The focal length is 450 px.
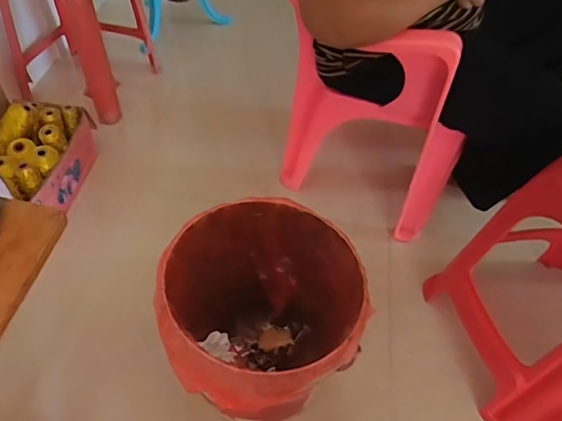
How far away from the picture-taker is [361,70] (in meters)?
0.94

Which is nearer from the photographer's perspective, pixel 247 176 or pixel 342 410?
pixel 342 410

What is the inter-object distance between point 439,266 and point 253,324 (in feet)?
1.52

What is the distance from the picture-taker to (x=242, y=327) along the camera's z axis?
0.93 metres

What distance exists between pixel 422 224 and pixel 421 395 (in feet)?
1.31

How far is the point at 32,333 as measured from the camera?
821 mm

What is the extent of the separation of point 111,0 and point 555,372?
1.95 meters

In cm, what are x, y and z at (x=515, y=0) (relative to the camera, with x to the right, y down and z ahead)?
(55.6, -50.6, 118.9)

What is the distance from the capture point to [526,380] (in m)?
0.82

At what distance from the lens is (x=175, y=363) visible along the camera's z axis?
0.65 metres

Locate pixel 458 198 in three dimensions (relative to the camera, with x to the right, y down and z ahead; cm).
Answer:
(40.2, -2.7, 112.2)

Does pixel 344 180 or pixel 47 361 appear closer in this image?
pixel 47 361

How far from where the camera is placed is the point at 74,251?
0.89 metres

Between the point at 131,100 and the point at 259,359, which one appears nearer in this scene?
the point at 259,359

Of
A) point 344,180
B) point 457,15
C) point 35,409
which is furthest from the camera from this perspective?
point 344,180

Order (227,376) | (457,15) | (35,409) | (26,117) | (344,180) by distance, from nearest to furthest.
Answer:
(227,376)
(35,409)
(457,15)
(26,117)
(344,180)

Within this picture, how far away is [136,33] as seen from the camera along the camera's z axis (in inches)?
56.48

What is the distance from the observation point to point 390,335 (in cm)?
96.9

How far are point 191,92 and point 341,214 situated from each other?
82.6cm

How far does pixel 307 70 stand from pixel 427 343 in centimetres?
63.0

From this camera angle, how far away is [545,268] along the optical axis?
44.62 inches

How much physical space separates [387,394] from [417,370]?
0.255ft

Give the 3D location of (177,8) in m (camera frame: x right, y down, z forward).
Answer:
(-0.469, -0.910, 2.000)
